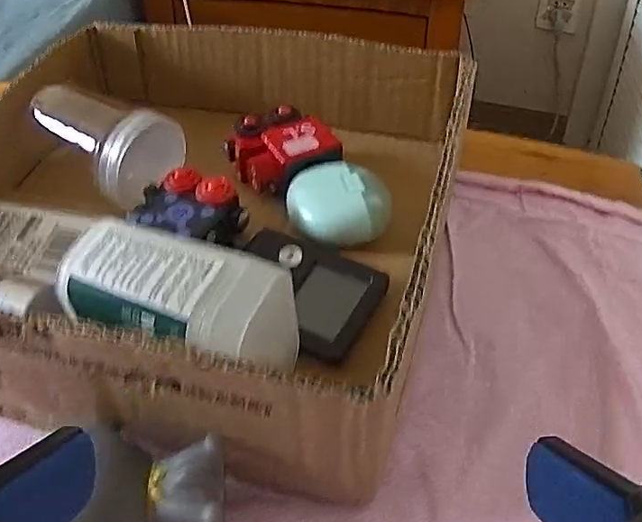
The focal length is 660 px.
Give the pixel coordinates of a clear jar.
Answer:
(120, 142)

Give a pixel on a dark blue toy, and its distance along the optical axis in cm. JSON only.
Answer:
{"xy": [188, 206], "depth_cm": 30.8}

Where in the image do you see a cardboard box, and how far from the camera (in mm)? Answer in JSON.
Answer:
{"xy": [174, 395], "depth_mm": 220}

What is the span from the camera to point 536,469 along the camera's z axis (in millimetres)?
126

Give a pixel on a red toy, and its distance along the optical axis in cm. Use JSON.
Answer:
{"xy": [287, 147], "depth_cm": 35.3}

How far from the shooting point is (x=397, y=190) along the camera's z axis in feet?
1.22

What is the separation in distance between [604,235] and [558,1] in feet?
3.35

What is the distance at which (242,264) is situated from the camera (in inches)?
9.31

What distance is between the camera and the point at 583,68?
1268 mm

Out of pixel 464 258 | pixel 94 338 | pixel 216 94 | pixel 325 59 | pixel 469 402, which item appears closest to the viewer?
pixel 94 338

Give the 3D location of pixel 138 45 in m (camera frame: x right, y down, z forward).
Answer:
(-0.119, -0.142, 0.414)

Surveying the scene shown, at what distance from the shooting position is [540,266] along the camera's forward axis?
349 mm

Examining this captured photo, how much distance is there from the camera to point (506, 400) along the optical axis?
0.943 ft

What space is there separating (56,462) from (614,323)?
286 millimetres

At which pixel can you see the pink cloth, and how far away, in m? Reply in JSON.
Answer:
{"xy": [553, 314], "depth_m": 0.325}

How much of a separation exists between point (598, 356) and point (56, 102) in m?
0.32

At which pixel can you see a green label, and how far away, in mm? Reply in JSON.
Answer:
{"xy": [183, 287], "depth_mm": 230}

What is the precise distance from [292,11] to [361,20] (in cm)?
9.8

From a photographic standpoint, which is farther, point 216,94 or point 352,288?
point 216,94

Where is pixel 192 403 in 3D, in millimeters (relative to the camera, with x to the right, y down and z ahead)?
(-43, 48, 220)

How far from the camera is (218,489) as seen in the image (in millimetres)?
215

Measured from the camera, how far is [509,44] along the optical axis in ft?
4.23
